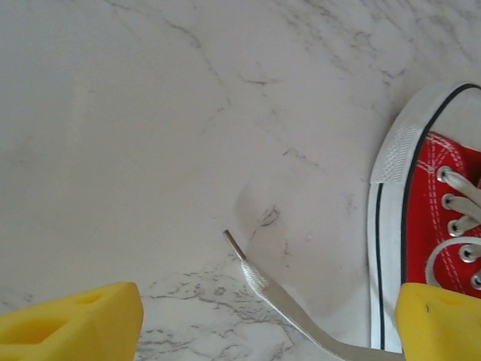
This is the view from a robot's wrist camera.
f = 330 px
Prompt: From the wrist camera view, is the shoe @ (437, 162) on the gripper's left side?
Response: Nope

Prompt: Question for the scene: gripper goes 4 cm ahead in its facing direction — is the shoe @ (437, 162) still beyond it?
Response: Yep

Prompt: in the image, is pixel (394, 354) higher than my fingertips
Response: Nope

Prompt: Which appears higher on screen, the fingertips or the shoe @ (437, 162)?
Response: The shoe @ (437, 162)

